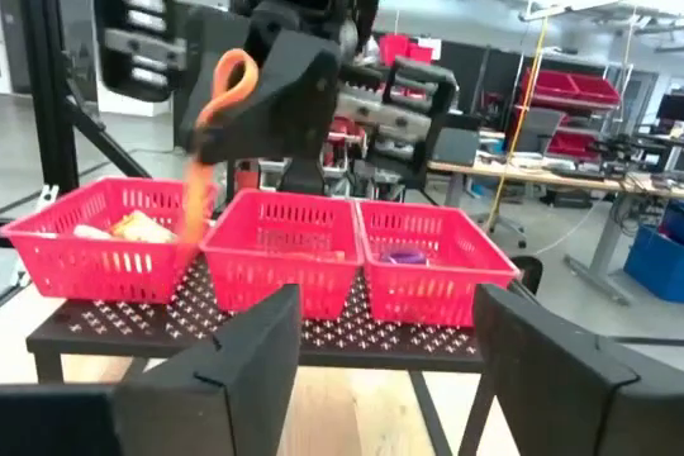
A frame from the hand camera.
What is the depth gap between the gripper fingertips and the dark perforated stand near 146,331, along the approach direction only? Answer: 13.6 cm
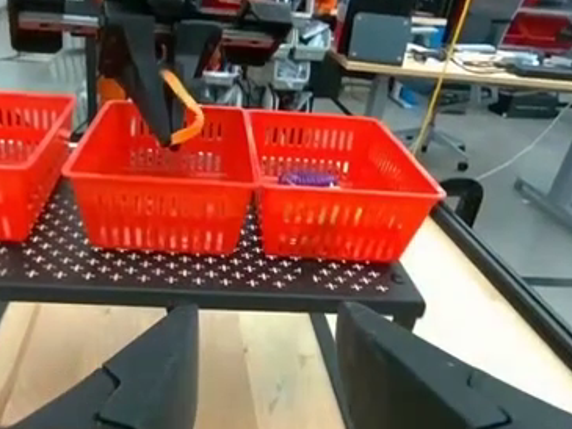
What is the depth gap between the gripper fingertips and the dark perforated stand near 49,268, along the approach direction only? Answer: 17.7 cm
